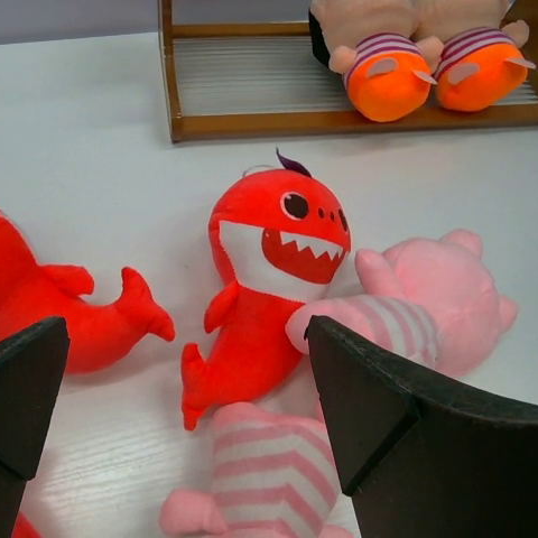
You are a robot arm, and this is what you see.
**Question:** Is there more horizontal room between the orange-footed striped doll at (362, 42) and the right edge of the photo than between it and the left edge?
1. yes
2. no
**Answer:** 2. no

**Question:** In pixel coordinates where y counts downward from the top row, which of the orange-footed striped doll or the pink striped animal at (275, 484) has the larger y value?
1. the orange-footed striped doll
2. the pink striped animal
**Answer:** 2. the pink striped animal

**Question:** Would a student be correct in claiming the camera is closer to the pink striped animal than to the orange-footed striped doll?
1. no
2. yes
**Answer:** 2. yes

**Question:** If a scanner bar swept this photo starting at its right side, which would it pass over sooner, the orange-footed striped doll or the pink striped animal?
1. the orange-footed striped doll
2. the pink striped animal
**Answer:** 1. the orange-footed striped doll

**Question:** With two side-by-side cameras at this spot, which would have the smaller pixel offset between views: the pink striped animal or the orange-footed striped doll?
1. the orange-footed striped doll
2. the pink striped animal
**Answer:** 1. the orange-footed striped doll

